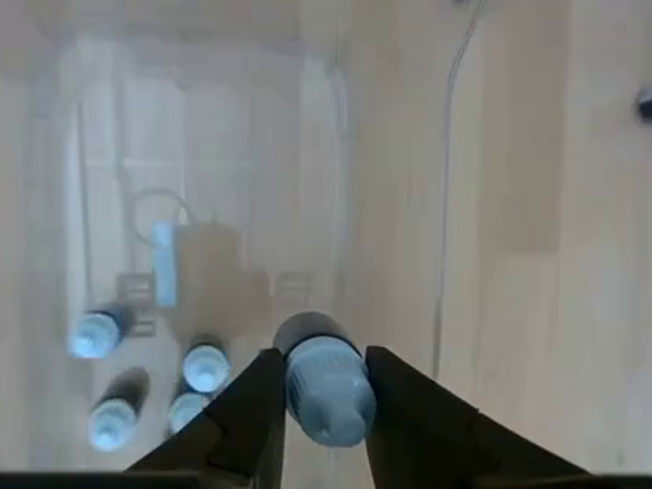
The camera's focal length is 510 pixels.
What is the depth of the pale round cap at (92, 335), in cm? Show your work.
Real size ≈ 1.9 cm
Edges: (69, 335), (119, 335)
Apparent size = 119 − 69 = 50 px
Depth = focal length × real size / apparent size = 510 × 1.9 / 50 = 19.4 cm
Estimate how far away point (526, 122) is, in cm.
26.4
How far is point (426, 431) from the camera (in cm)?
6.9
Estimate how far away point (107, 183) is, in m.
0.232
